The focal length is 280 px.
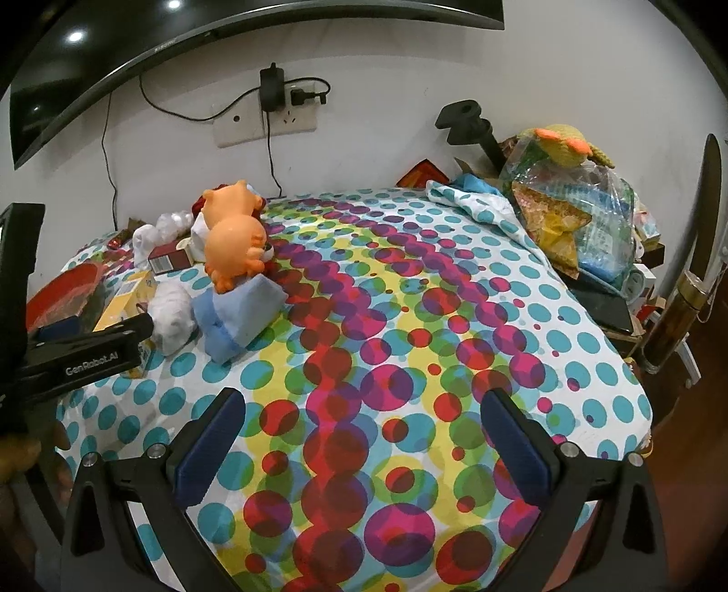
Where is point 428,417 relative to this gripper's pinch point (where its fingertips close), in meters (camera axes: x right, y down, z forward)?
(0.037, 0.024, 0.021)

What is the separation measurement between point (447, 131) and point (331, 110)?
7.39 inches

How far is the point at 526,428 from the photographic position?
0.074m

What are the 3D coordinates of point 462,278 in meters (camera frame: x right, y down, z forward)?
(0.093, -0.029, 0.245)

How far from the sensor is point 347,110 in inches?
14.00

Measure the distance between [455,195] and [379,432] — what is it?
1.035ft

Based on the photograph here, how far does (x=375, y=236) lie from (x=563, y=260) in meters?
0.251

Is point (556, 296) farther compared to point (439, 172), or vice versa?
point (439, 172)

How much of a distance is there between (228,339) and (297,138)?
36.2cm

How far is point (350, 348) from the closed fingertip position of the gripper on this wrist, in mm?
65

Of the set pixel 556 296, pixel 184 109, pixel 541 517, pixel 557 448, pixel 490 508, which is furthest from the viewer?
pixel 184 109

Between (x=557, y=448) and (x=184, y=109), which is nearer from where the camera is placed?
(x=557, y=448)

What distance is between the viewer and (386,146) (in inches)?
15.62

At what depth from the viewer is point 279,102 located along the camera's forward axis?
312 mm

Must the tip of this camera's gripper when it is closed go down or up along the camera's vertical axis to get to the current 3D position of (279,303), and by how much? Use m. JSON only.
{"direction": "up", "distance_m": 0.042}

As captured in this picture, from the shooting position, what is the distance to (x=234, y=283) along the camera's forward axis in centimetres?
19.1

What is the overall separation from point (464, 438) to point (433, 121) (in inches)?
17.35

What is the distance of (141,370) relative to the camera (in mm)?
178

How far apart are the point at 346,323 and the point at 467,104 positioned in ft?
1.193

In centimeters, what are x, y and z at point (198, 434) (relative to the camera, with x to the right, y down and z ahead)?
(-5.2, 3.9, 7.3)

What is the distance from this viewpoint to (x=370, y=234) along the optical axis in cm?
31.8

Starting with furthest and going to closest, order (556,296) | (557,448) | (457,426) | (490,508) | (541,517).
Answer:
(556,296) > (457,426) > (490,508) > (557,448) > (541,517)

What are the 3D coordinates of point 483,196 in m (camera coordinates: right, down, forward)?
(0.165, -0.154, 0.333)

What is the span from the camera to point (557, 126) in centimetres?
29.7

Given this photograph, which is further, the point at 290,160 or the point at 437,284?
the point at 290,160

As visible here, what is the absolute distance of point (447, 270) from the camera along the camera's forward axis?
25.6 centimetres

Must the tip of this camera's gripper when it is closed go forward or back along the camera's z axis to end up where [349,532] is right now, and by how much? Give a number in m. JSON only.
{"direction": "back", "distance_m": 0.024}
